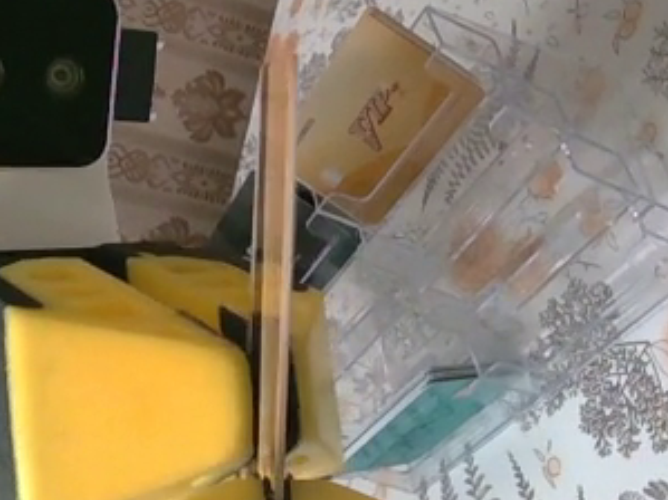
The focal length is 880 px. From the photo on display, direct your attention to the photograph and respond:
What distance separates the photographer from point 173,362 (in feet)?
0.402

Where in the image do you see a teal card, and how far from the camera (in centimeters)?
(441, 422), 41.1 centimeters

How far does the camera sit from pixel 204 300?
14.9 cm

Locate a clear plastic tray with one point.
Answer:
(530, 217)

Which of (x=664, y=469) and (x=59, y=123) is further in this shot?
(x=664, y=469)

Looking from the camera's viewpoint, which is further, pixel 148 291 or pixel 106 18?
pixel 106 18

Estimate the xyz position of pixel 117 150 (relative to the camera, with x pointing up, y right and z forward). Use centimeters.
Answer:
(9.0, -19.6, 77.3)

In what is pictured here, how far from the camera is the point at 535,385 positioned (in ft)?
1.274

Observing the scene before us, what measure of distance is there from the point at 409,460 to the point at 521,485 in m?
0.072

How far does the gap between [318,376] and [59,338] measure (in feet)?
0.126

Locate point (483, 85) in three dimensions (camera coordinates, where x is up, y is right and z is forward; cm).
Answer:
(6.4, 5.7, 34.0)

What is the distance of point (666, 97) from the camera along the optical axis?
13.91 inches

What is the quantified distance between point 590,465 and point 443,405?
6.8 centimetres

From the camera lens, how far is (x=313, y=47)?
66.5 centimetres

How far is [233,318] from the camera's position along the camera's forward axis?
13.9 cm

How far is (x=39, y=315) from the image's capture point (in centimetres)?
12.7

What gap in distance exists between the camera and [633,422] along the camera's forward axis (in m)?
0.339

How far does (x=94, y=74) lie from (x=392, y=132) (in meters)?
0.189

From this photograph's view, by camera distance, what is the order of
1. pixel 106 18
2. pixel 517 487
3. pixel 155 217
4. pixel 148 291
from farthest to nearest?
pixel 155 217, pixel 517 487, pixel 106 18, pixel 148 291
